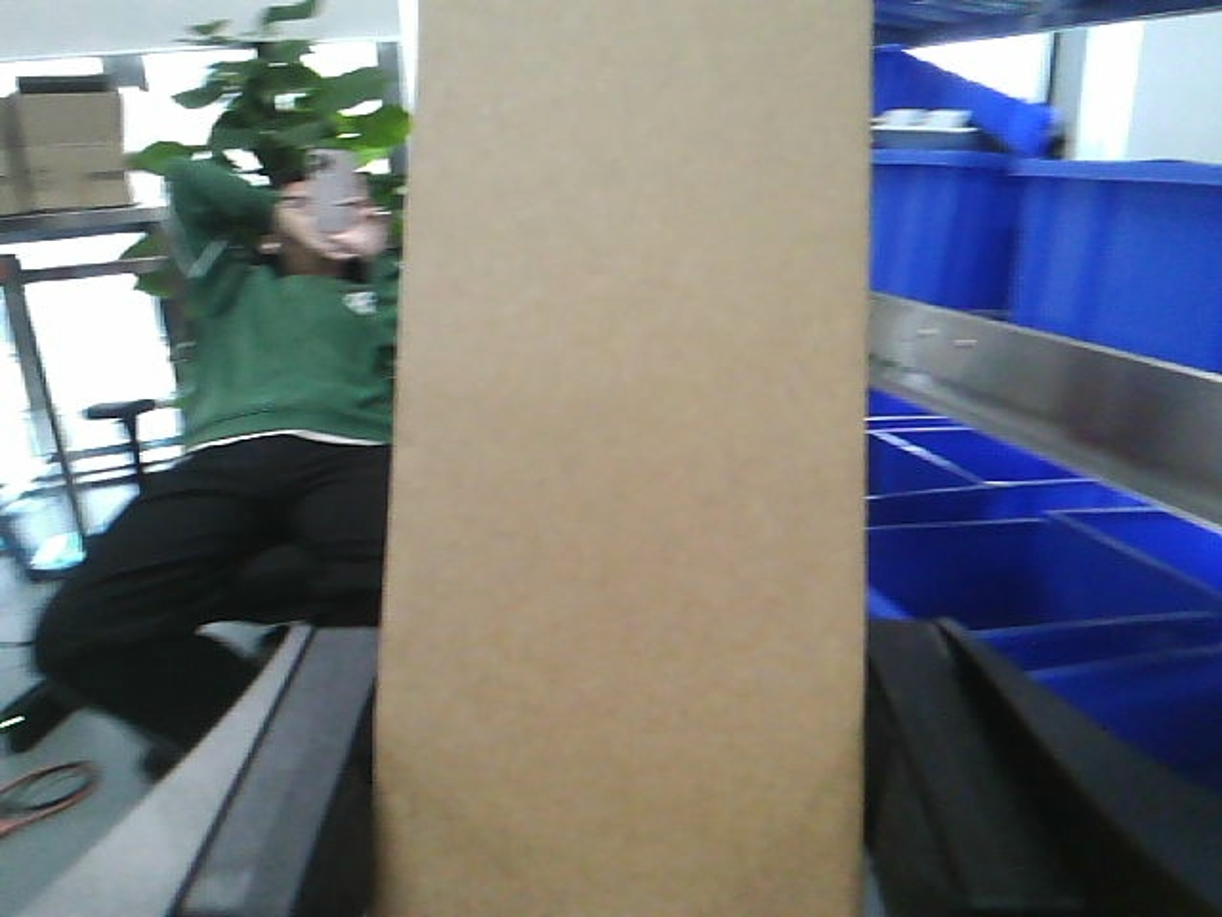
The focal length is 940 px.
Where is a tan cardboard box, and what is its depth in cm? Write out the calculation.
Position in the image: (631, 383)
Edge pixels: (396, 456), (864, 461)
Apparent span = √((864 − 396)² + (461 − 456)²) = 468 px
Physical span ≈ 4.5 cm
Distance from the camera = focal length × physical span ÷ apparent span = 940 × 4.5 ÷ 468 = 9.0 cm
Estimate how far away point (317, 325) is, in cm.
181.5
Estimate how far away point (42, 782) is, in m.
1.697
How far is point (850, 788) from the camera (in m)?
0.090
